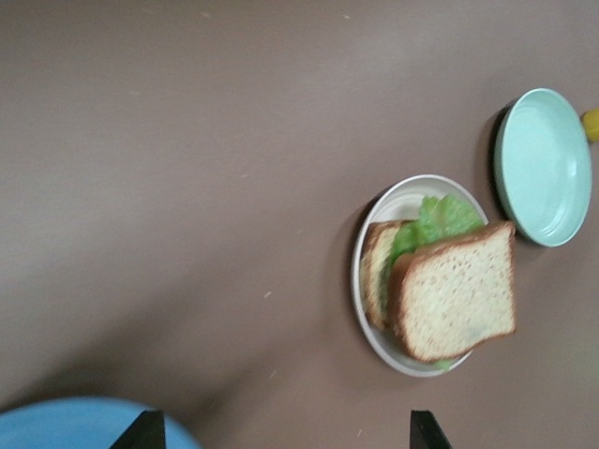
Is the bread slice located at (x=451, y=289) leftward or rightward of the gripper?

right

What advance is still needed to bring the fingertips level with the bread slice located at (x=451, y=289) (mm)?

209

